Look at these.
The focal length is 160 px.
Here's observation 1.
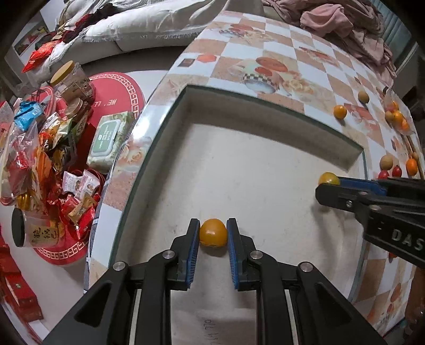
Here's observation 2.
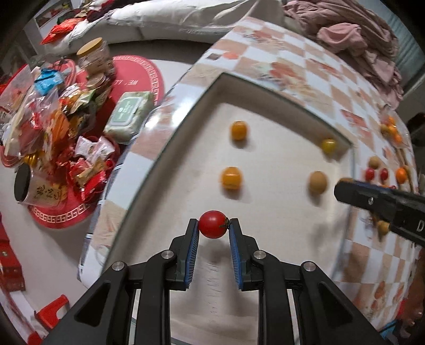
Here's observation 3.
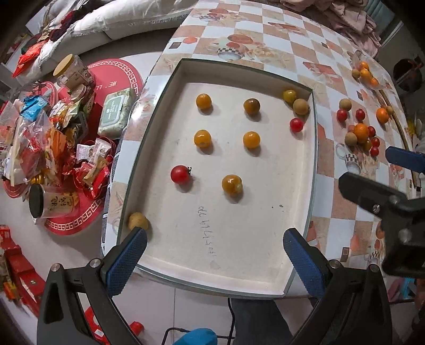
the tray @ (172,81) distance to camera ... 19.6 centimetres.
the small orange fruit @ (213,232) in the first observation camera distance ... 11.2 centimetres.
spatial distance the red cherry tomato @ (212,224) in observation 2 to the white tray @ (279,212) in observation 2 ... 8.4 centimetres.
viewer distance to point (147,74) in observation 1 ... 91.9 centimetres.
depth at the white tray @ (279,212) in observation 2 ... 16.2 centimetres.
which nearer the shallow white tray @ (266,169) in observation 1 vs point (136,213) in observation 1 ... Point (136,213) in observation 1.
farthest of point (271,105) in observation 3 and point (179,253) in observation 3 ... Point (271,105) in observation 3.
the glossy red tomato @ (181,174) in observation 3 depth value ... 18.0 centimetres.
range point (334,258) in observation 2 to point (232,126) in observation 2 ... 18.6 centimetres.
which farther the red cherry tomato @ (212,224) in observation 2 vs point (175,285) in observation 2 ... The red cherry tomato @ (212,224) in observation 2.
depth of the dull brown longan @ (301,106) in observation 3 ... 19.5 centimetres.
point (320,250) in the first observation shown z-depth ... 12.5 centimetres.
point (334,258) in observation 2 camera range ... 12.7 centimetres.
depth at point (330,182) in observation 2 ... 18.0 centimetres.
